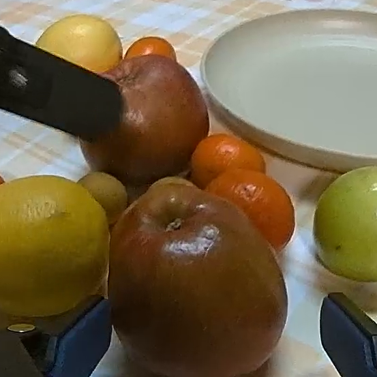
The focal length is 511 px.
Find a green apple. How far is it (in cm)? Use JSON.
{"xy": [368, 221], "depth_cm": 18.5}
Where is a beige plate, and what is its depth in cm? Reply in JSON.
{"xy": [355, 86], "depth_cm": 32.4}
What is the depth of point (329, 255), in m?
0.196
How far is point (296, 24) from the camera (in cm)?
37.2
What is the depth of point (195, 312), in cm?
12.6
